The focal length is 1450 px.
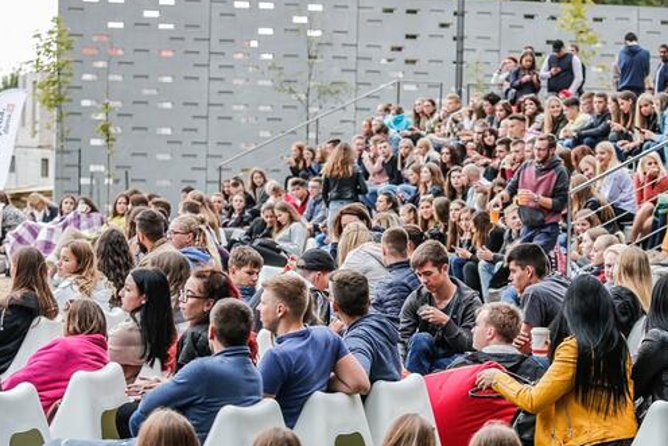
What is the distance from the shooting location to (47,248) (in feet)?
56.5

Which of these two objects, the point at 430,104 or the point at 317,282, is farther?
the point at 430,104

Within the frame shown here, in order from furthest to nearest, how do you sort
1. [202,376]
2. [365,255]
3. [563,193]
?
1. [563,193]
2. [365,255]
3. [202,376]

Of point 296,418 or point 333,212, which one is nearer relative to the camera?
point 296,418

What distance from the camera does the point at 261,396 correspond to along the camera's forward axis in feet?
21.6

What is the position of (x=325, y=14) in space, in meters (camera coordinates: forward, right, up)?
(29.95, -0.18, 4.29)

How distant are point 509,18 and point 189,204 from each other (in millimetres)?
18895

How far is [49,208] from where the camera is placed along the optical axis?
2269 centimetres

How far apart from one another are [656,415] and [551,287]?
164cm

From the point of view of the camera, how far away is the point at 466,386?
7273 mm

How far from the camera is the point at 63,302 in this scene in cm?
966

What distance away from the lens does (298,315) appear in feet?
22.4

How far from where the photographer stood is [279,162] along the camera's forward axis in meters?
29.2

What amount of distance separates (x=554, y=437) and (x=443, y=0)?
23993 mm

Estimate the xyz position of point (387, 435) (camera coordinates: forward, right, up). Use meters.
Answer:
(5.36, 0.20, -0.79)

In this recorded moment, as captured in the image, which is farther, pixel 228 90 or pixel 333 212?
pixel 228 90

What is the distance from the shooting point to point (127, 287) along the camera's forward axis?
25.2 feet

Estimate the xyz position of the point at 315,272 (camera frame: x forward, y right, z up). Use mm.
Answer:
(9545, -120, -328)

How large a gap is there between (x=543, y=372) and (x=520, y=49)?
2398cm

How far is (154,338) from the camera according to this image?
7.63m

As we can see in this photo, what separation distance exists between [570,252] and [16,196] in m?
25.5

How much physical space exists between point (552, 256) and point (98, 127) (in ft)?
58.7

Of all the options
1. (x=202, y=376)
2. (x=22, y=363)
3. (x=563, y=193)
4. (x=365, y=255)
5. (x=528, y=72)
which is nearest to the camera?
(x=202, y=376)
